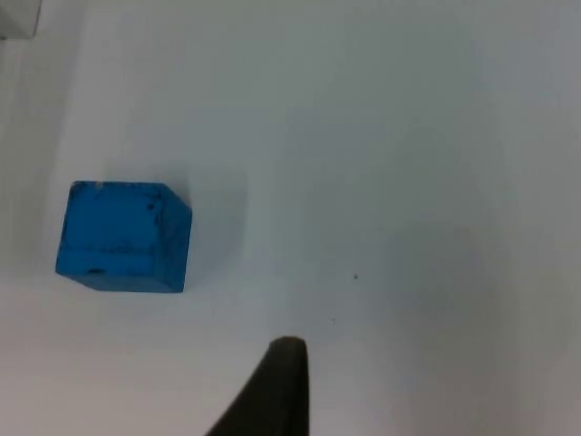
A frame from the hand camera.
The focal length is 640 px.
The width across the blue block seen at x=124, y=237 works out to 6.6 centimetres.
